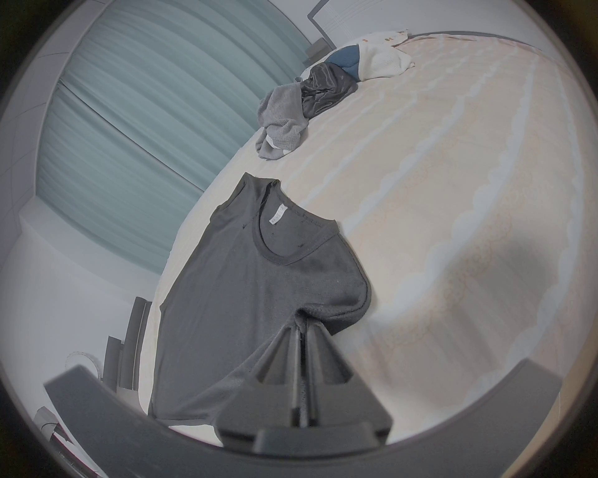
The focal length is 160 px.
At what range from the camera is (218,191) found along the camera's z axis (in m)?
0.668

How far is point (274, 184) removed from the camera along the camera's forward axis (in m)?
0.271

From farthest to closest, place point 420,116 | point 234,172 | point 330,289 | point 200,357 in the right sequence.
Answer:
point 234,172 > point 200,357 > point 420,116 > point 330,289

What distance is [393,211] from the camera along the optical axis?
0.394ft

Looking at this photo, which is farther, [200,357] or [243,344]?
[200,357]

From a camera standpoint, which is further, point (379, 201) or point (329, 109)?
point (329, 109)

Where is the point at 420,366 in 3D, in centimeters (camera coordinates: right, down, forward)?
(6.9, 7.1, 6.2)

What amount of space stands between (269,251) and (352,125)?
0.239m

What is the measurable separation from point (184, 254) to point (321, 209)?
0.623 metres

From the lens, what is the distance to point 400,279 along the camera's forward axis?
0.310 feet

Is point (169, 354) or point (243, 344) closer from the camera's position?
point (243, 344)

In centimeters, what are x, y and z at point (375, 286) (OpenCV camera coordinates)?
(5.4, 3.3, 10.4)

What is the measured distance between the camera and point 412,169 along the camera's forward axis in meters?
0.122

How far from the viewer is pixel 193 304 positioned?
26.5 centimetres

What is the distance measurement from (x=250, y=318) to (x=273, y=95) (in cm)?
46.3

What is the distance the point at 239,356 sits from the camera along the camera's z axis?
142 millimetres

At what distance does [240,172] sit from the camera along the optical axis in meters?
0.543

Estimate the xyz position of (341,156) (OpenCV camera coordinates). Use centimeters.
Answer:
(5.9, -11.2, 20.0)

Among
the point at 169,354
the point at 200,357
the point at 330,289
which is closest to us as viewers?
the point at 330,289

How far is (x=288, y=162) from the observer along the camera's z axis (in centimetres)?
30.2

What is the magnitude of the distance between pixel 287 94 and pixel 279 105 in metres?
0.059

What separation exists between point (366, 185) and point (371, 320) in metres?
0.123

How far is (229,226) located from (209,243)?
3.42 inches
